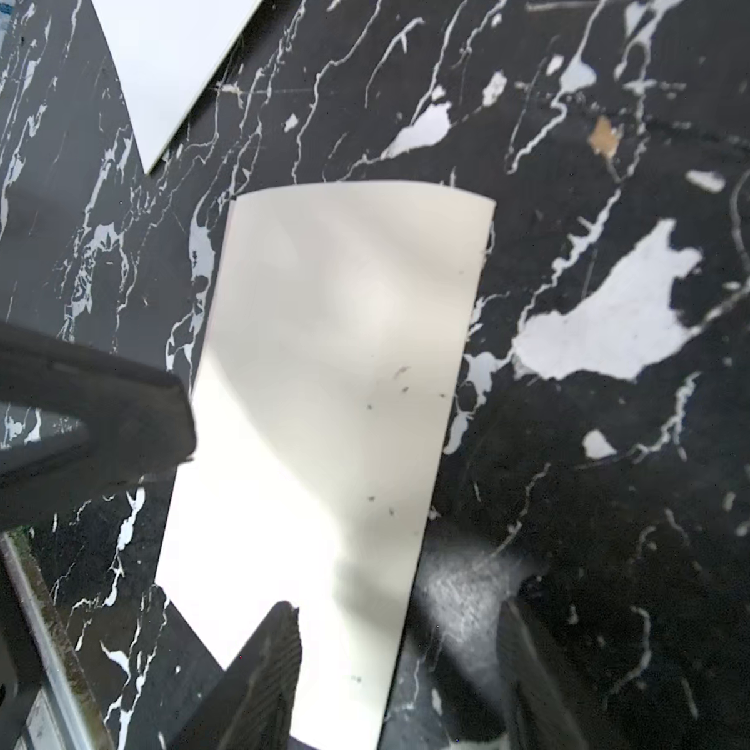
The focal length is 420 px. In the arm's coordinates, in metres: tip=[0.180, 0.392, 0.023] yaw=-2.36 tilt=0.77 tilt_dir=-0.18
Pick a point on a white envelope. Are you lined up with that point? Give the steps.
White envelope: pixel (350, 267)
Where the gripper would land if it went straight down: (429, 600)
Error right in the picture ~ -0.026 m
Error up in the picture ~ 0.086 m
Picture right, in the arm's axes = (cos(yaw), sin(yaw)) = (cos(-2.36), sin(-2.36)) = (-0.710, -0.704)
Picture up, in the arm's axes = (-sin(yaw), cos(yaw)) = (0.704, -0.710)
Move = error right * picture right + error up * picture up = -0.026 * (-0.710, -0.704) + 0.086 * (0.704, -0.710) = (0.079, -0.043) m
New position = tip + move = (0.180, 0.392) + (0.079, -0.043) = (0.259, 0.349) m
Length of the move = sqrt(0.079**2 + (-0.043)**2) = 0.090 m
Lined up (within 0.02 m)? 0.090 >= 0.02, so no
